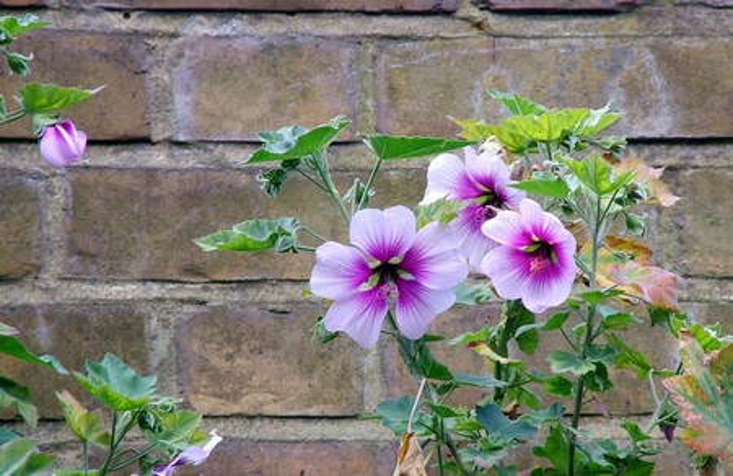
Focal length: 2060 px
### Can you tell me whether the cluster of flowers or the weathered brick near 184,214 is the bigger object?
the weathered brick

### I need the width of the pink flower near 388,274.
Maybe 7.2 centimeters.

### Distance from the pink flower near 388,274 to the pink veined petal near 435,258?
Straight line: 2.9 centimeters.

